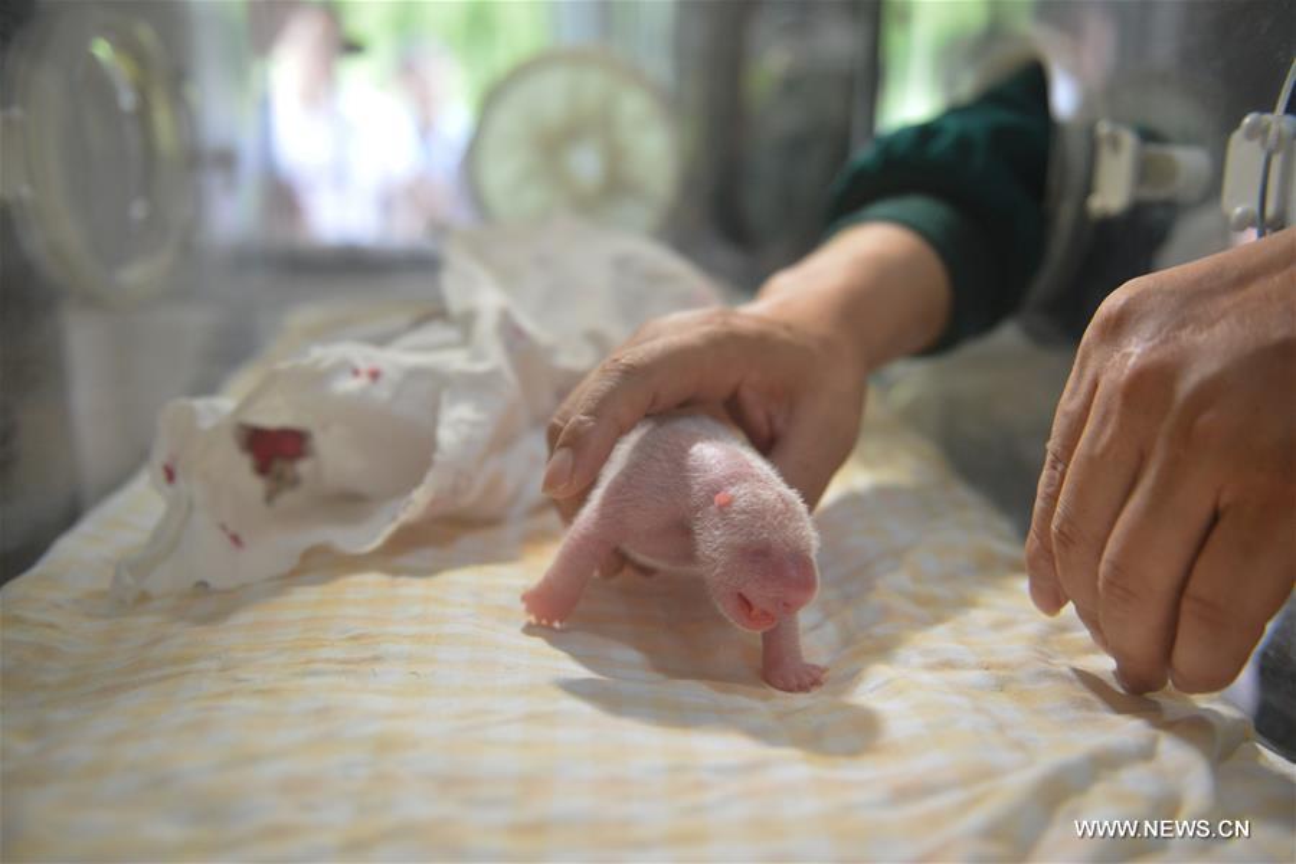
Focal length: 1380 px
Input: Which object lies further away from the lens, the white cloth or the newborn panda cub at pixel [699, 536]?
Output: white cloth
